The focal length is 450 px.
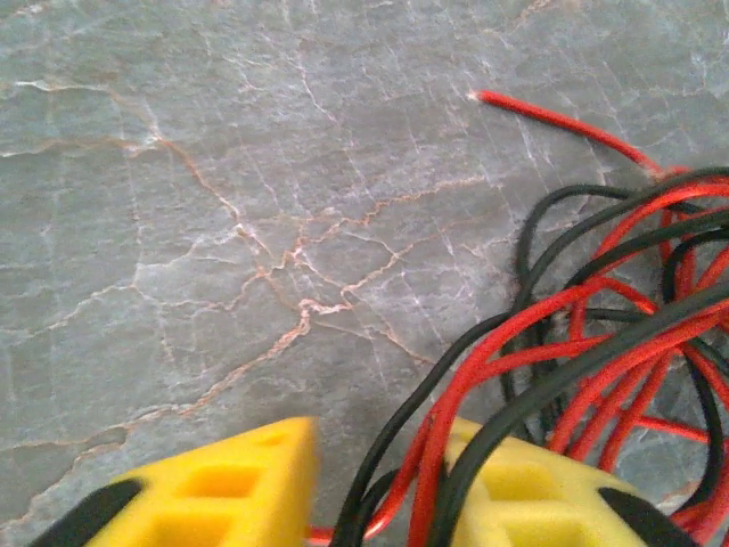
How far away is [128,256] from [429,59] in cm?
11.1

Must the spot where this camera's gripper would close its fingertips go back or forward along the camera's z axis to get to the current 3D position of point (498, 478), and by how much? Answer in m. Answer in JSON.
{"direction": "back", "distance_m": 0.023}

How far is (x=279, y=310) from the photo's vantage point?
12.2 centimetres

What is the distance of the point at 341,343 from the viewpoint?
0.123 m

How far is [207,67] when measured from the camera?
0.134 meters

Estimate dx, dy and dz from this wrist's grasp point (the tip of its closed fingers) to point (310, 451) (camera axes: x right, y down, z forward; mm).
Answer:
(-11, 3, 1)

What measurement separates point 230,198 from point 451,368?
7.9cm

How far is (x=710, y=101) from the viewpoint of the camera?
0.158 meters

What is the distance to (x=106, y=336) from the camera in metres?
0.115

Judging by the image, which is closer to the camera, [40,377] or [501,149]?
[40,377]

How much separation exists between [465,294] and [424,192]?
3.3 centimetres

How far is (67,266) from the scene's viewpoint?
117 millimetres

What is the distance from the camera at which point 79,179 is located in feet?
0.401

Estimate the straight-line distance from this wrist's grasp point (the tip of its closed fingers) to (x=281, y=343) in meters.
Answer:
0.038

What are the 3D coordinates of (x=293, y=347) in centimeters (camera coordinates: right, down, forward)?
(-1.8, 1.9, 12.1)

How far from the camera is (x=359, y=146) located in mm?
136

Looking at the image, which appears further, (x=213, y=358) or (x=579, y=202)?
(x=579, y=202)

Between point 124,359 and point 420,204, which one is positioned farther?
point 420,204

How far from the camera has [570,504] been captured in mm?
59

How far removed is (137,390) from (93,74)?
0.300 ft

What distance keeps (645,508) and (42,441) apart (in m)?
0.125

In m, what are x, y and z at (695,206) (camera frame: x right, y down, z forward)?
(0.102, -0.021, 0.134)

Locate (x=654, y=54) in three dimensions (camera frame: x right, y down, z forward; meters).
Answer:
(0.106, -0.079, 0.160)

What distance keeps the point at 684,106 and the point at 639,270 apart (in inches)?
2.59

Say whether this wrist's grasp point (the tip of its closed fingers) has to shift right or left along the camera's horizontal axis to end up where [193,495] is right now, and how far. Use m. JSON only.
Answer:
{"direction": "left", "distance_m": 0.028}
